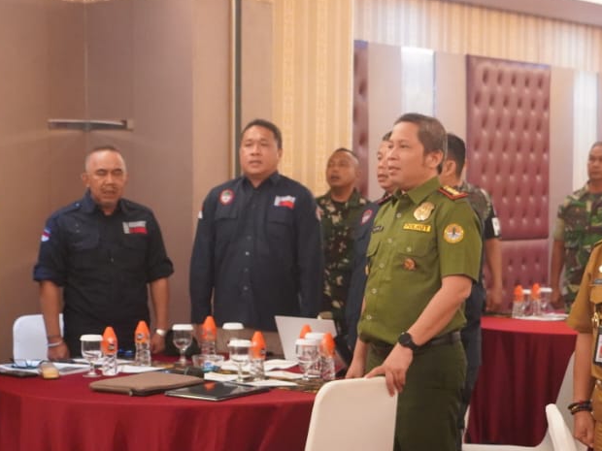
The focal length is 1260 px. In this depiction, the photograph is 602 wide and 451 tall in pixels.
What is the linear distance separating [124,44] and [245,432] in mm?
3119

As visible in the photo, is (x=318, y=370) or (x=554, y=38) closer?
(x=318, y=370)

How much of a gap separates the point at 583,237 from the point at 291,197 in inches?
95.1

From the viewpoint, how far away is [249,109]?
21.6 ft

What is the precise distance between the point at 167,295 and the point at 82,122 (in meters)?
1.57

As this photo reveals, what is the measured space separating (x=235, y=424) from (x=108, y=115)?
3.06m

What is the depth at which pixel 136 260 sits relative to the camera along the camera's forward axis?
17.4ft

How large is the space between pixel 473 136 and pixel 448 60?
0.56 m

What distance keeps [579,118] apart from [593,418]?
6070mm

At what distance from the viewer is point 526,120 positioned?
30.7 feet

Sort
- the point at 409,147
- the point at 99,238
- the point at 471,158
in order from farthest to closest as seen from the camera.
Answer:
1. the point at 471,158
2. the point at 99,238
3. the point at 409,147

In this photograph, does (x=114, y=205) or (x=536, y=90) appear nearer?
(x=114, y=205)

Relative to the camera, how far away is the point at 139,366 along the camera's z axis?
15.2 ft

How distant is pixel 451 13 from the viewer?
8.95 metres

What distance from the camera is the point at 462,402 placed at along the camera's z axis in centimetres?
412

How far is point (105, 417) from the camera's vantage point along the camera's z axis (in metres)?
3.89

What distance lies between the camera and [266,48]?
6.68 m

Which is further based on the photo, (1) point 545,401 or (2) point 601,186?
(2) point 601,186

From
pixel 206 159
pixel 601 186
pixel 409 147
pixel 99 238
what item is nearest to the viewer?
pixel 409 147

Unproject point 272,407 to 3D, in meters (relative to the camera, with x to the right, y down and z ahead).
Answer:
(-0.09, 0.58, 3.94)

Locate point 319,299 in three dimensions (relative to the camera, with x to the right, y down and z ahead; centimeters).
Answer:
(8, 32, 548)

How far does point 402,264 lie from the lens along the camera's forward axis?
3.98 m

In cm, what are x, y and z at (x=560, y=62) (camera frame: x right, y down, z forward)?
(194, -121, 950)
